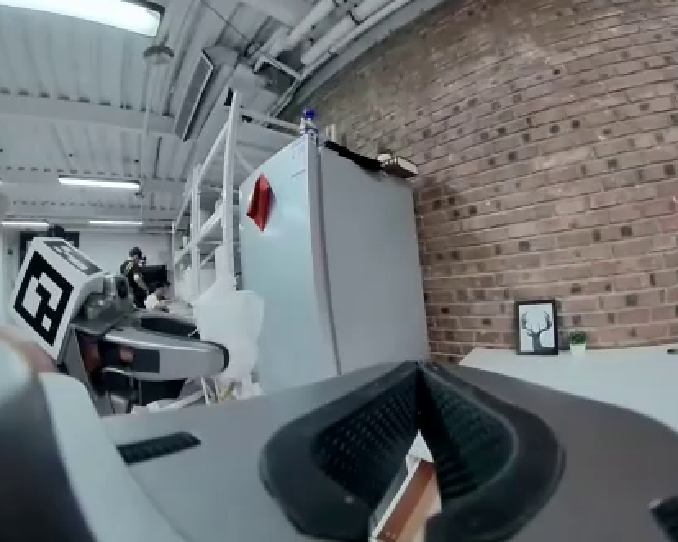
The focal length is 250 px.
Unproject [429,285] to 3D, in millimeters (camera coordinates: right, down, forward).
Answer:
(398, 72, 1058)

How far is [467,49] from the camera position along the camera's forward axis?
76.8 cm

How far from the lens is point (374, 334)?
0.801 m

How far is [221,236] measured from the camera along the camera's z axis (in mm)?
1573

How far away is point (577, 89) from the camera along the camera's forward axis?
18.35 inches

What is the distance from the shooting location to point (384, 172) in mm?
886

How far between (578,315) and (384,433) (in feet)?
3.064

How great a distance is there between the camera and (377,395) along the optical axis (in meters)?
0.077

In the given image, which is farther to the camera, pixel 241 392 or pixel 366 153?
pixel 366 153

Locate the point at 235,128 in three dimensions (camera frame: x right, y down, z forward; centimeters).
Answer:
(-50.2, -61.5, 104.6)

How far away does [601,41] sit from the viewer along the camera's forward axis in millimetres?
333

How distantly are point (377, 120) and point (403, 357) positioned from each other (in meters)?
1.199

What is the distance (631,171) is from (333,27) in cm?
164.4

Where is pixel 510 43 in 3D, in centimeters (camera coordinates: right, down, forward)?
(63.9, -96.2, 61.5)

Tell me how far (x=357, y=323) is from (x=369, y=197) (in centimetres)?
41.6

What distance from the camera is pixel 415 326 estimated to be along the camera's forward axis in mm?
963

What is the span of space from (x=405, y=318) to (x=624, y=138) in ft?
3.405

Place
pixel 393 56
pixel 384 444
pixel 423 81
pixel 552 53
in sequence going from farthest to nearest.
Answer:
pixel 393 56 → pixel 423 81 → pixel 552 53 → pixel 384 444

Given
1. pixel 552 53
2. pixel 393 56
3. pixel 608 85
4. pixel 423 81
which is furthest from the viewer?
pixel 393 56

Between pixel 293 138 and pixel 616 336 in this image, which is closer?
pixel 616 336

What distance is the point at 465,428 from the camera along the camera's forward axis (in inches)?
2.60

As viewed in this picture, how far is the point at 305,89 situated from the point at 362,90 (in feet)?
2.283

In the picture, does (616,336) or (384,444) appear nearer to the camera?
(384,444)
